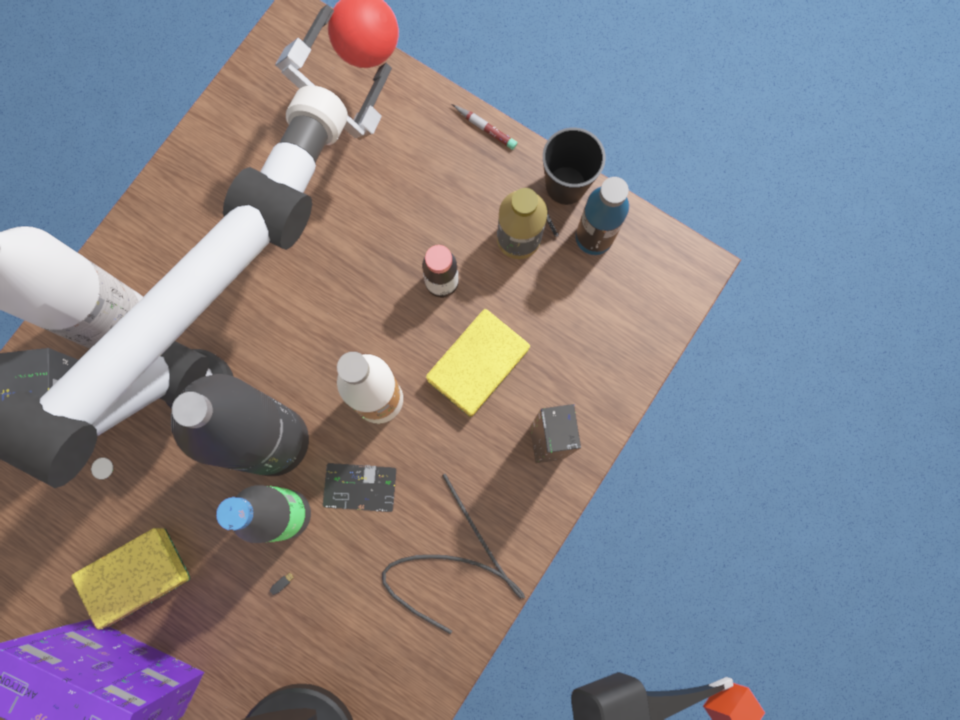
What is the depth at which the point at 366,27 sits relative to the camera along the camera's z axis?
961mm

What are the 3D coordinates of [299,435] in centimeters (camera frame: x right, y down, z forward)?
(-21.0, 8.8, 98.2)

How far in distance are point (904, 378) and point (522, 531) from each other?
106.8 cm

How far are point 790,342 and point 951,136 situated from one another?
23.02 inches

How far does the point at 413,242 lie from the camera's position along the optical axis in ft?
3.564

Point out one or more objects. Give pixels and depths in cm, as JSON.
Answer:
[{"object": "bottle", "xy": [440, 271], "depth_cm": 98.0}]

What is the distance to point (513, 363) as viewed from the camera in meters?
1.027

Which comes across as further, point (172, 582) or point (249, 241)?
point (172, 582)

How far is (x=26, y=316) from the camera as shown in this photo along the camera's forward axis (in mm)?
845

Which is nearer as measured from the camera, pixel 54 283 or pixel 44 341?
pixel 54 283

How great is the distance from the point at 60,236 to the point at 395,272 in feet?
3.347

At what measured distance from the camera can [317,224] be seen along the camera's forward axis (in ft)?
3.576

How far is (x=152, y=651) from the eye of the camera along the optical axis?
978mm

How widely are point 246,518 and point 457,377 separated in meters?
0.325

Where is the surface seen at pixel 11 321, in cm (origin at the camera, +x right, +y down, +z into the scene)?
(-95.0, -7.8, 171.1)

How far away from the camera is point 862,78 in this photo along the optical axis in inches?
71.71

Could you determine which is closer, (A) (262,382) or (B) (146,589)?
(B) (146,589)

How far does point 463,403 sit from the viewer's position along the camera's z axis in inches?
40.06
